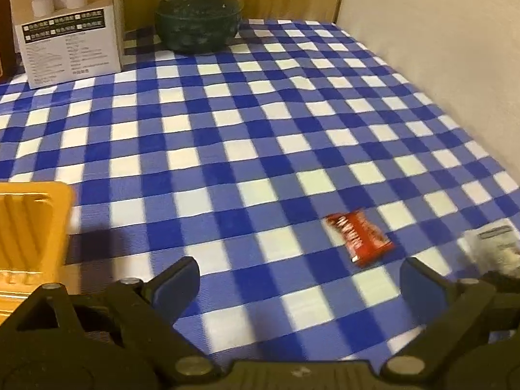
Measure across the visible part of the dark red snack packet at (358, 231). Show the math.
Physical span ≈ 4.2 cm
Endpoints: (347, 213), (377, 259)
Apparent span = √((377 − 347)² + (259 − 213)²) = 55 px
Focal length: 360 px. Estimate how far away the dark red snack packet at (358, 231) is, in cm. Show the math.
Depth = focal length × physical span / apparent span = 360 × 4.2 / 55 = 27.5 cm
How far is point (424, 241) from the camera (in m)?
0.293
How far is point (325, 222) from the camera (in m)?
0.293
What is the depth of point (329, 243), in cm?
27.6
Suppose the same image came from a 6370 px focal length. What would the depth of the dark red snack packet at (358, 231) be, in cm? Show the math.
Depth = focal length × physical span / apparent span = 6370 × 4.2 / 55 = 486.4 cm
